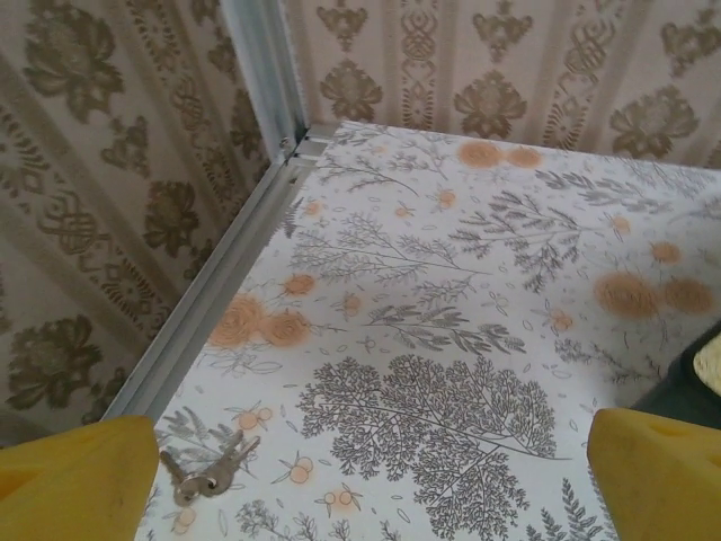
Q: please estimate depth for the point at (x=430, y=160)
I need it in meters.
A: 0.415 m.
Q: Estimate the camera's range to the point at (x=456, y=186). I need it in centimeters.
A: 39.0 cm.
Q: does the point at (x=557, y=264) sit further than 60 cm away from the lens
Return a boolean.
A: False
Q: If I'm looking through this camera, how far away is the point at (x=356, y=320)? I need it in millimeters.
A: 315 mm.
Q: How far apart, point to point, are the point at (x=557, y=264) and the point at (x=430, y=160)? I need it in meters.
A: 0.154 m.
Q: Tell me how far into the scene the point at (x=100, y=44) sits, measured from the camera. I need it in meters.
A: 0.281 m.
